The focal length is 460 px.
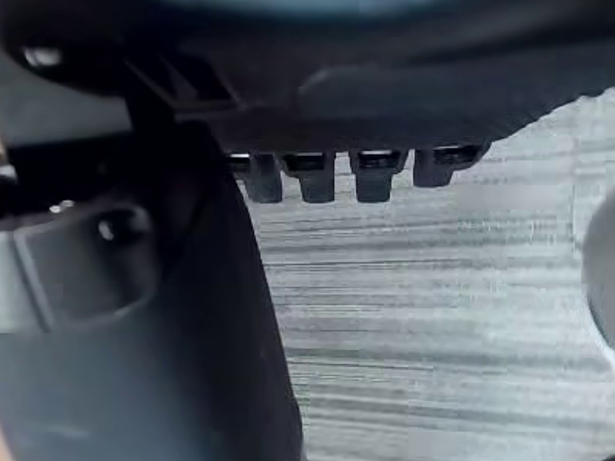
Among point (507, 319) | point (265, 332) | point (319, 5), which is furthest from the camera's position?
point (507, 319)

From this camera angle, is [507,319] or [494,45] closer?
[494,45]

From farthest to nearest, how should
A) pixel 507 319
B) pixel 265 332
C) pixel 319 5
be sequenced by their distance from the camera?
pixel 507 319 > pixel 265 332 > pixel 319 5

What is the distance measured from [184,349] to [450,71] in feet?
0.154

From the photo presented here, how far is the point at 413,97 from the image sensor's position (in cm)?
6.4

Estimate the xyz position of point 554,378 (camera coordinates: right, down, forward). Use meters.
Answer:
(0.291, 0.175, 0.528)

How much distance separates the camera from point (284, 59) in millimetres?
55

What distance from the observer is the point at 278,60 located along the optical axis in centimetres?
5.5

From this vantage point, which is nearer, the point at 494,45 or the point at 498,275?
the point at 494,45

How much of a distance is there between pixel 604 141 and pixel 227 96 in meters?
0.572

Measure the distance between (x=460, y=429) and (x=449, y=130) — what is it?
578 millimetres

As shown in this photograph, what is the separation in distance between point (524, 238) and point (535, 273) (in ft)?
0.143

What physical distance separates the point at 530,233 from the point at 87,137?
56.3 centimetres

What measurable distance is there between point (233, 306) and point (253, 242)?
0.013 meters

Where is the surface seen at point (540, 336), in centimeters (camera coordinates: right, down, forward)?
(27.5, 12.6, 53.2)

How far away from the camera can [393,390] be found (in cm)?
59.4

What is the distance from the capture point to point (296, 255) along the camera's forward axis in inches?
25.41

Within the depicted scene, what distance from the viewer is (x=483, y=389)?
554 mm

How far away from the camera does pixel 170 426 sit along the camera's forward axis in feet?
0.191

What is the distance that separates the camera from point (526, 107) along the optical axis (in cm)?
7.0

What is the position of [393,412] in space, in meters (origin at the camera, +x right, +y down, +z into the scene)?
(0.114, 0.241, 0.593)

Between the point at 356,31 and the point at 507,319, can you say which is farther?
the point at 507,319

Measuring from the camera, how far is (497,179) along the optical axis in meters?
0.554
